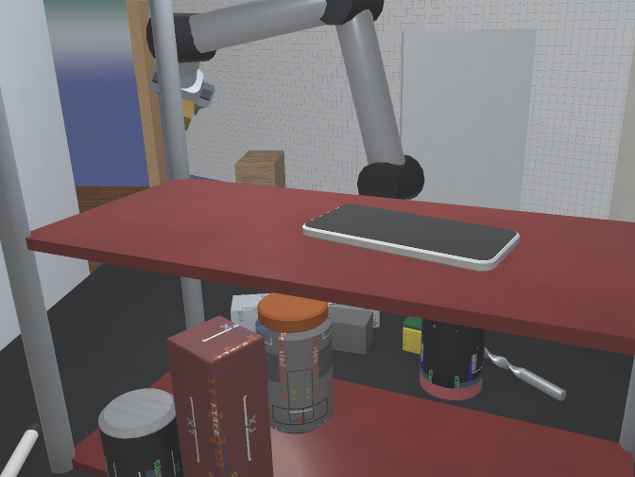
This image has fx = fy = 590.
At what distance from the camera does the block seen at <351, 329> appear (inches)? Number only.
28.1
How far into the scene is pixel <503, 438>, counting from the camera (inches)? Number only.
21.6
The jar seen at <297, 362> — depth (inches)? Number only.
21.0
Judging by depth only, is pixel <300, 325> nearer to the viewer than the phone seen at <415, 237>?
No.
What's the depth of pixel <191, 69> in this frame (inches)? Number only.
34.4
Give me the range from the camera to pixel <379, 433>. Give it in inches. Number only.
22.2
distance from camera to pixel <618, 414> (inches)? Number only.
23.3
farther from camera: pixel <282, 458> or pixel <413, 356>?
pixel <413, 356>
